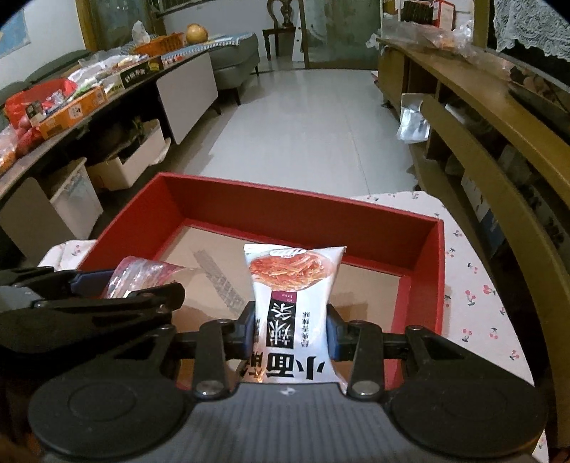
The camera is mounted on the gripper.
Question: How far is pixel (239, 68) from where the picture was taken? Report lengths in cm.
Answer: It's roughly 119.4 cm from the lens.

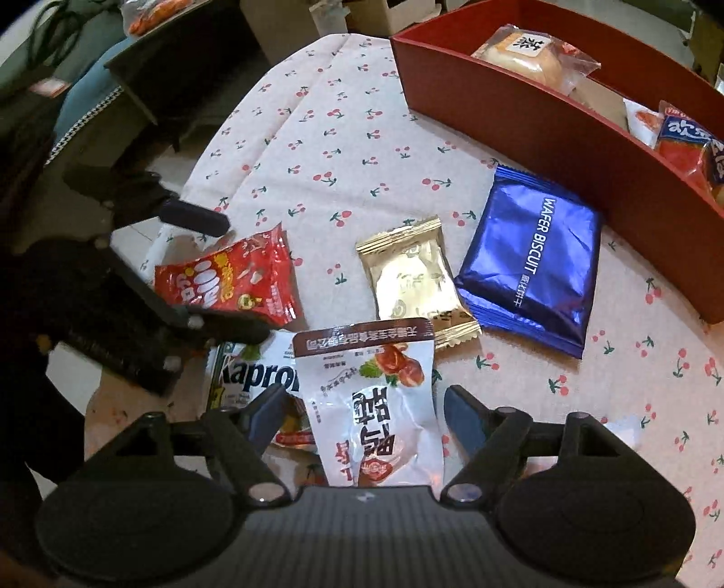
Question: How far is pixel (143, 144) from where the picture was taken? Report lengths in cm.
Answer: It's roughly 80.8 cm from the lens.

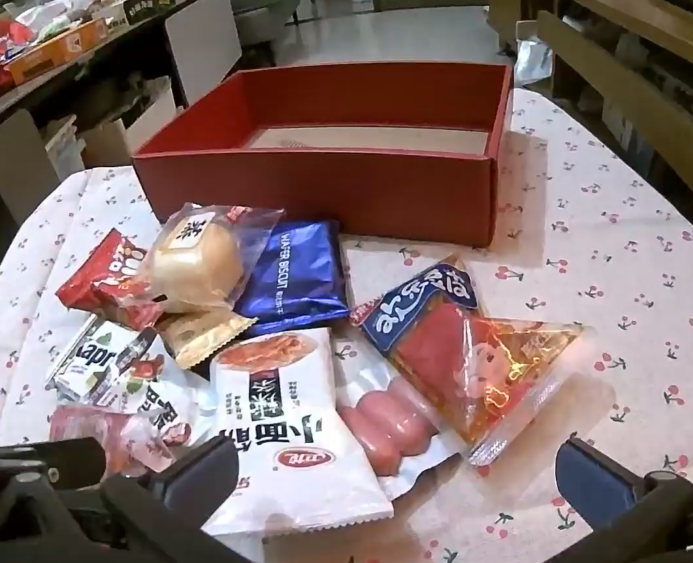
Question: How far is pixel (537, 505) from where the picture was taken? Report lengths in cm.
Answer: It's roughly 18.4 cm from the lens.

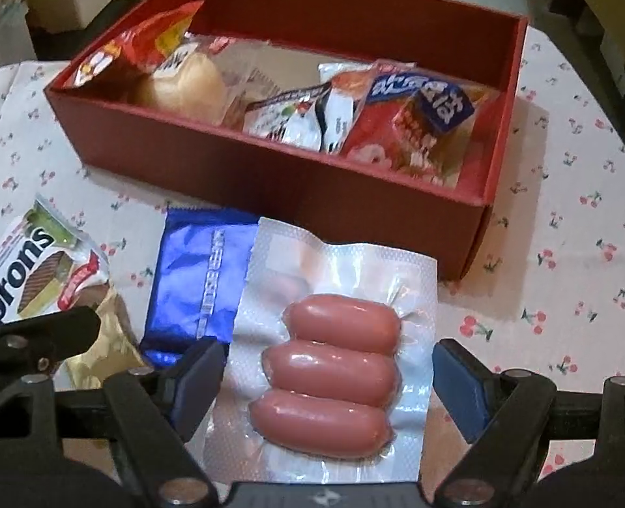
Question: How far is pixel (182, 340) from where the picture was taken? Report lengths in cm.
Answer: It's roughly 23.9 cm from the lens.

